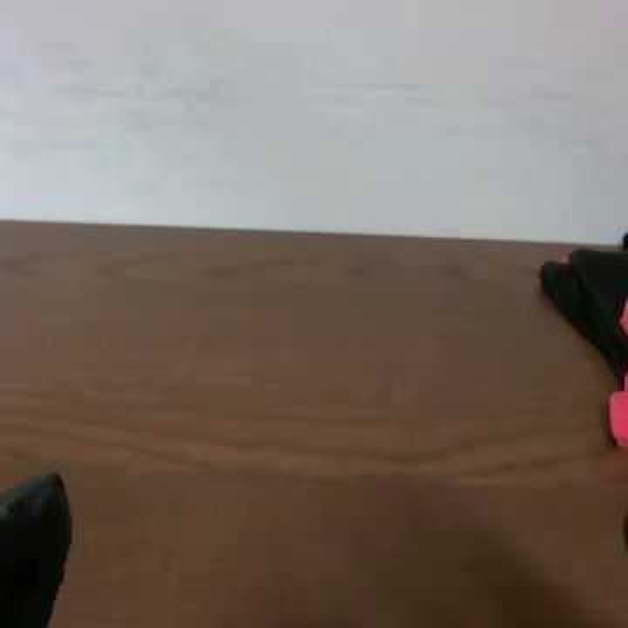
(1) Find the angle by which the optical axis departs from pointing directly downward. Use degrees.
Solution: Roughly 58 degrees
